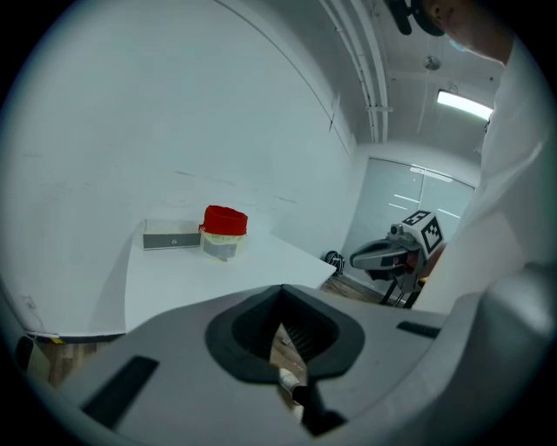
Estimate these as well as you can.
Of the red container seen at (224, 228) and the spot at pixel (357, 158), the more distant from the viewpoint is the spot at pixel (357, 158).
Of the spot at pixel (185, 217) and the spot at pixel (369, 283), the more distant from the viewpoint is the spot at pixel (369, 283).
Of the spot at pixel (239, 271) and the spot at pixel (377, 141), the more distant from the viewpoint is the spot at pixel (377, 141).
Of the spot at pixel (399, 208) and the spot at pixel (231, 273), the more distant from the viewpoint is the spot at pixel (399, 208).
